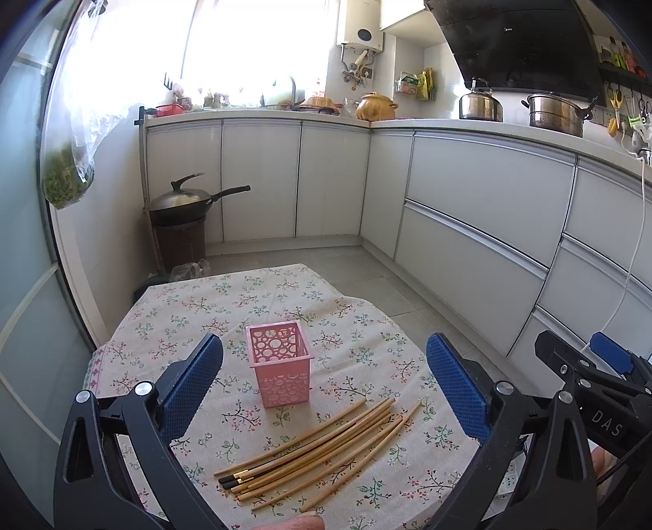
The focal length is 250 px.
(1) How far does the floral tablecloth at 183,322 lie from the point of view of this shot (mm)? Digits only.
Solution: 444
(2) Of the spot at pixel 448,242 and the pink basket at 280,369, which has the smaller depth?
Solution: pink basket at 280,369
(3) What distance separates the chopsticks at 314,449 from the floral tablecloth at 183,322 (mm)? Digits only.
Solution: 351
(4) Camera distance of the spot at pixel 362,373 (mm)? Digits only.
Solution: 388
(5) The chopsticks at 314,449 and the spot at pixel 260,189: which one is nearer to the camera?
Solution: chopsticks at 314,449
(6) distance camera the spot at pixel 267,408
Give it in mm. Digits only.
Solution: 313
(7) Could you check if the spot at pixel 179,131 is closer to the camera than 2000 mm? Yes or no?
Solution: yes
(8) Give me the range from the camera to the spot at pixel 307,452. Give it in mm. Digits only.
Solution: 254
